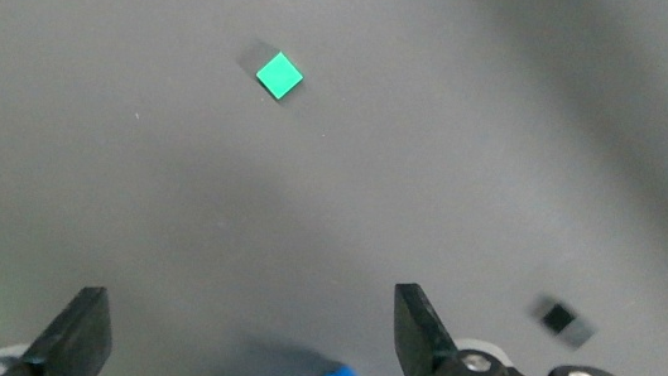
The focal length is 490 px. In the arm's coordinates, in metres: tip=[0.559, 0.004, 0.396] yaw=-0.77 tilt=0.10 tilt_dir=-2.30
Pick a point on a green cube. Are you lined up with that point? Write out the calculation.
Green cube: pixel (278, 76)
Spot straight below the gripper: (273, 121)
Gap right in the image ≈ 0.006 m
Gap up in the image ≈ 0.052 m
Image right, in the arm's axes = (cos(yaw), sin(yaw)) = (cos(-0.77), sin(-0.77)) = (0.718, -0.696)
Image up, in the arm's axes = (-sin(yaw), cos(yaw)) = (0.696, 0.718)
Move = gap right × image right + gap up × image up = 0.006 × (0.718, -0.696) + 0.052 × (0.696, 0.718) = (0.040, 0.033) m
New position = tip + move = (0.559, 0.004) + (0.040, 0.033) = (0.599, 0.037) m
Length of the move = √(0.040² + 0.033²) = 0.052 m
Lined up (within 0.02 m)? 0.052 ≥ 0.02, so no
